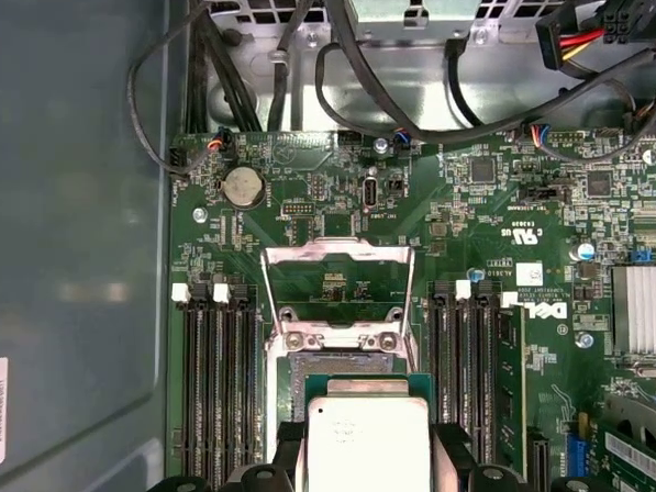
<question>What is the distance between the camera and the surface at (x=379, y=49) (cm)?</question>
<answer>24.5 centimeters</answer>
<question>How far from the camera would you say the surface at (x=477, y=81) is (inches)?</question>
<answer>9.4 inches</answer>
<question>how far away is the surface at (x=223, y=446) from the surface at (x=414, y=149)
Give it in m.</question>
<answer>0.180 meters</answer>
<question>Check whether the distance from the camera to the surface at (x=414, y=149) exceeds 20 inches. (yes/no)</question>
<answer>no</answer>
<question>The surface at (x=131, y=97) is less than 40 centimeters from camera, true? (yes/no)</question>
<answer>yes</answer>
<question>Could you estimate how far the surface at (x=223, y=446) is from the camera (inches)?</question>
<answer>8.6 inches</answer>
